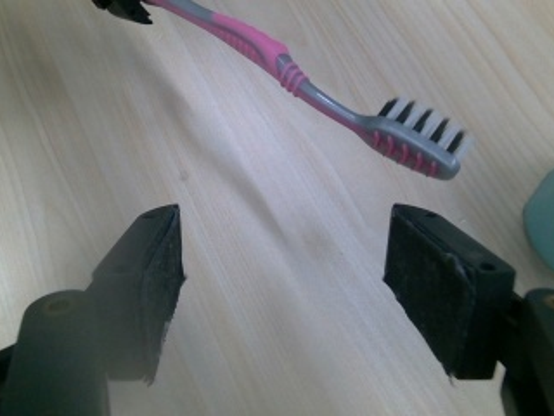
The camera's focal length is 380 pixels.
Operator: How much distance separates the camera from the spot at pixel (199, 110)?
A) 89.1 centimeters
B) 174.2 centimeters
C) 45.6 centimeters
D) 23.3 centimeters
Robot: D
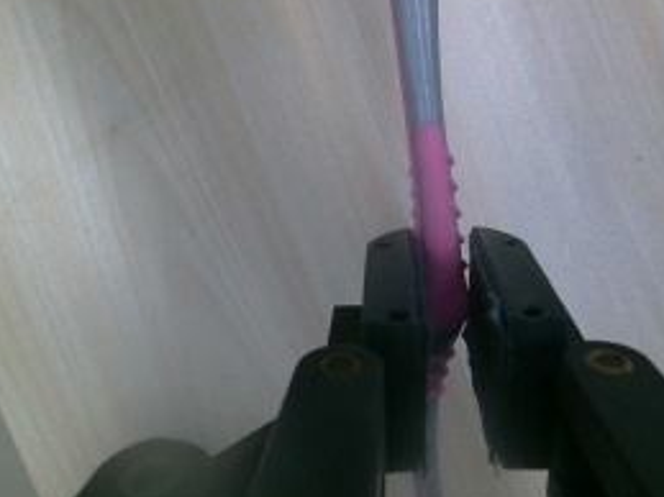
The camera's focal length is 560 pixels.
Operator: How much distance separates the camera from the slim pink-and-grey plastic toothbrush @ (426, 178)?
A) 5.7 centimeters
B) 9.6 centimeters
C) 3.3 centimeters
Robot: B
